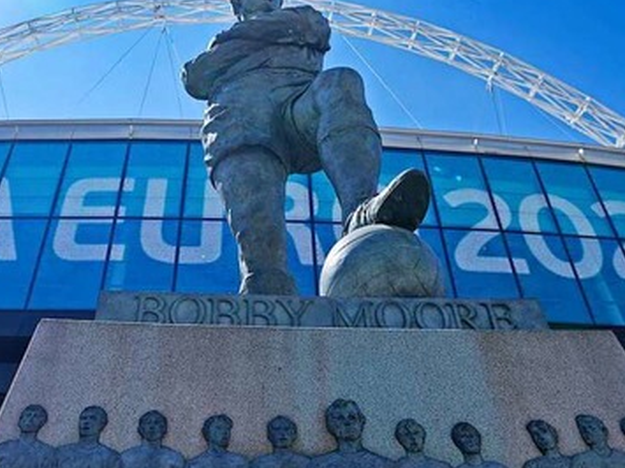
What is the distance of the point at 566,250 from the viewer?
21769 millimetres

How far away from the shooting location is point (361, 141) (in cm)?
473

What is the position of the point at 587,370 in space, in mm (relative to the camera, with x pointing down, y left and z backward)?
(630, -1273, -3590)

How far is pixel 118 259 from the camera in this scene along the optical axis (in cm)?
1921

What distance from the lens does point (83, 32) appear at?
38808 mm

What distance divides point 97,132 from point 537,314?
20.5 meters

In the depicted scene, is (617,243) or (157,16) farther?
(157,16)

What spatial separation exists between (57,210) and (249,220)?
55.1 ft

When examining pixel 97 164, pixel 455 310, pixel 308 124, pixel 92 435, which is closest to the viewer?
pixel 92 435

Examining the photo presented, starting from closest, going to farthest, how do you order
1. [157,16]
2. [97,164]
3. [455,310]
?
[455,310] → [97,164] → [157,16]

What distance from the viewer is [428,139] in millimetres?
23986

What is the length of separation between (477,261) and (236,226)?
1677 centimetres

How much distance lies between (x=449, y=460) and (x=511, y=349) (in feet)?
2.22

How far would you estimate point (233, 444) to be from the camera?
3.17 meters

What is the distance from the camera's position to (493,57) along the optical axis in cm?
4120

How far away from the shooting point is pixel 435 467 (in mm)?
3123

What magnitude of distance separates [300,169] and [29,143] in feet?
62.0

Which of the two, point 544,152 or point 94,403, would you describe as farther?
point 544,152

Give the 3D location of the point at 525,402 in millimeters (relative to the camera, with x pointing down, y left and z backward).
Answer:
(753, -952, -3448)

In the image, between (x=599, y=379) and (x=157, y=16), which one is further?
(x=157, y=16)

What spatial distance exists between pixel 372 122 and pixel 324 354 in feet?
6.51

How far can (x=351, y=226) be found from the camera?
4395mm

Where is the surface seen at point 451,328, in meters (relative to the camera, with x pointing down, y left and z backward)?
(0.47, -0.70, -3.80)
